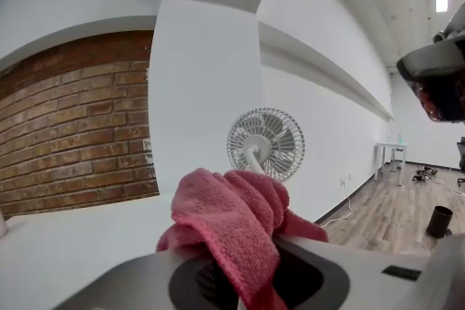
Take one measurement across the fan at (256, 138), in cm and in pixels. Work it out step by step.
True size: about 13.3 cm
Edge pixels: (230, 131), (304, 152)
Size in pixels = sqrt((304 - 230)^2 + (152 - 131)^2) = 77 px
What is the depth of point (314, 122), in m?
0.973
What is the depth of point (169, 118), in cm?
36.5
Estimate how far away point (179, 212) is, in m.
0.083
